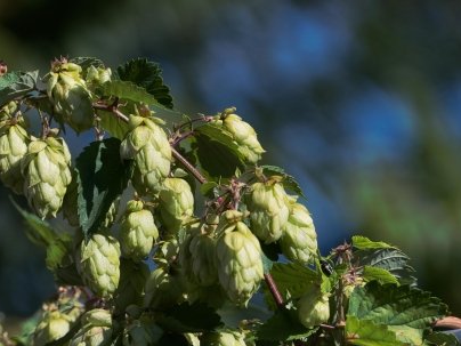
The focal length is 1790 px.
Q1. How far is the shaded leaf at (99,182) to the green hop cone at (239,263), in metres?
A1. 0.095

Q2. Length of the green hop cone at (239,263) (longest side), in metres?
A2. 0.039

Q3. How wide do my fingers need to spread to hold the green hop cone at (239,263), in metres?
A3. 0.019

Q4. Measure the shaded leaf at (99,182) for me, longest side. I need it in metres.
A4. 0.046

